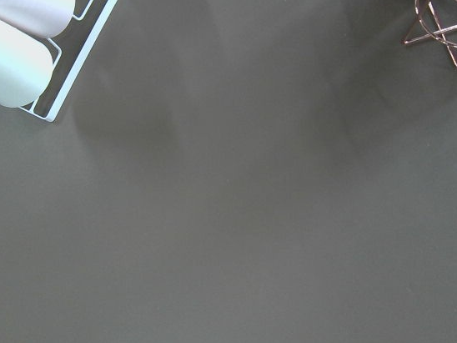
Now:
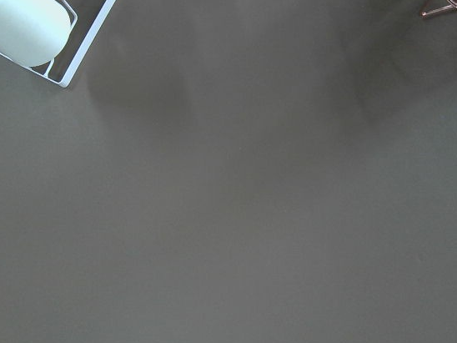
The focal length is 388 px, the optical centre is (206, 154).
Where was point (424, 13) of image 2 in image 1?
[406, 42]
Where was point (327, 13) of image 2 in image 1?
[310, 43]
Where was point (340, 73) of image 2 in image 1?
[325, 103]
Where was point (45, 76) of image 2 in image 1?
[30, 111]
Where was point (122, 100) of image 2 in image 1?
[108, 134]
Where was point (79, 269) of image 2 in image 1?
[70, 306]
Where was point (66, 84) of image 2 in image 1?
[52, 119]
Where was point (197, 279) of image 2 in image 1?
[187, 314]
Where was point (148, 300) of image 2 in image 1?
[140, 336]
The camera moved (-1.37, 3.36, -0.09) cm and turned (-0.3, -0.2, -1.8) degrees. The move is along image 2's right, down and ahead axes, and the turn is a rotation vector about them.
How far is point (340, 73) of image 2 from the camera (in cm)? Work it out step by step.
Same point in image 1: (325, 103)
Lens distortion: small
Corrected for the turn = (325, 103) rotated by (0.3, 0.2, 1.8) degrees = (328, 105)
Disparity in y = 105 - 73 = 32 px
Pixels from centre = 105 - 154 = -49 px
Depth = (focal length · move down - pixels from centre · move ahead) / disparity = (388 · 3.36 - (-49) · (-0.09)) / 32 = (1303.68 - 4.41) / 32 = 1299.27 / 32 = 40.6 cm
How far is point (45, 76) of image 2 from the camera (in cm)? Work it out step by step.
Same point in image 1: (30, 111)
Lens distortion: small
Corrected for the turn = (30, 111) rotated by (0.3, 0.2, 1.8) degrees = (33, 104)
Disparity in y = 104 - 76 = 28 px
Pixels from centre = 104 - 154 = -50 px
Depth = (focal length · move down - pixels from centre · move ahead) / disparity = (388 · 3.36 - (-50) · (-0.09)) / 28 = (1303.68 - 4.5) / 28 = 1299.18 / 28 = 46.4 cm
